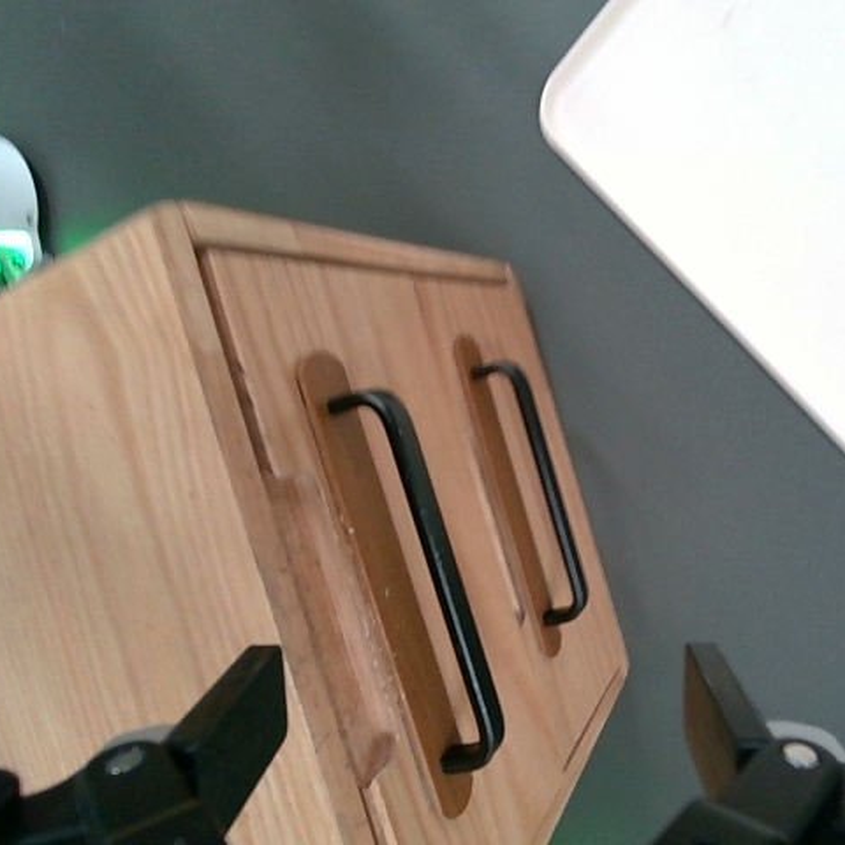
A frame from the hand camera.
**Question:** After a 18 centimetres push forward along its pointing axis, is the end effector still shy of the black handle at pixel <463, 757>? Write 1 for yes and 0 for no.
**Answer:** 0

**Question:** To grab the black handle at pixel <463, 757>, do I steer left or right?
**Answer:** left

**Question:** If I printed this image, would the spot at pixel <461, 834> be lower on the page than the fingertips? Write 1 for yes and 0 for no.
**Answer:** 1

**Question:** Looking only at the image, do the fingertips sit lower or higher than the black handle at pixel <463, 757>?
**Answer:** higher

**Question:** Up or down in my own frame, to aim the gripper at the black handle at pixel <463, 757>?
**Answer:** down

